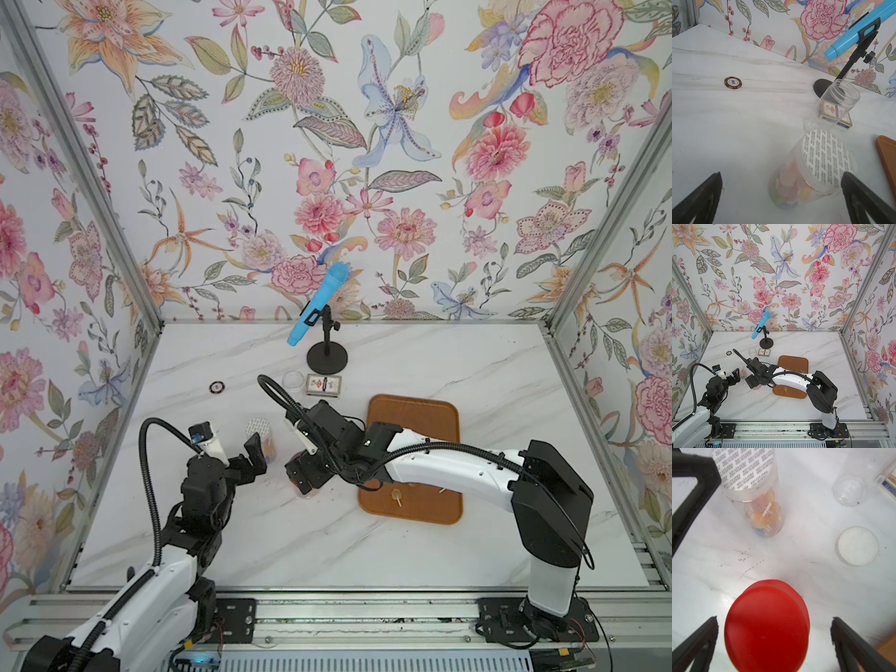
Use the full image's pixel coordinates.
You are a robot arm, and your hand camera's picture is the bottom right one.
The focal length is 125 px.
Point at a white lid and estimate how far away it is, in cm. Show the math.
Position in the image: (857, 545)
Opposite edges: (852, 526), (860, 565)
Size in pixels = √((860 − 852)² + (565 − 526)²) = 40 px
Physical size ≈ 5.5 cm
Depth = focal length × physical size / size in pixels = 125 × 5.5 / 40 = 17.2 cm
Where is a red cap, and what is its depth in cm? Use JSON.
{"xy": [766, 630], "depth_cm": 9.0}
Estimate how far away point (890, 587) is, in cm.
17.8
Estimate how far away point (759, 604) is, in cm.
9.3
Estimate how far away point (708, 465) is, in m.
0.074
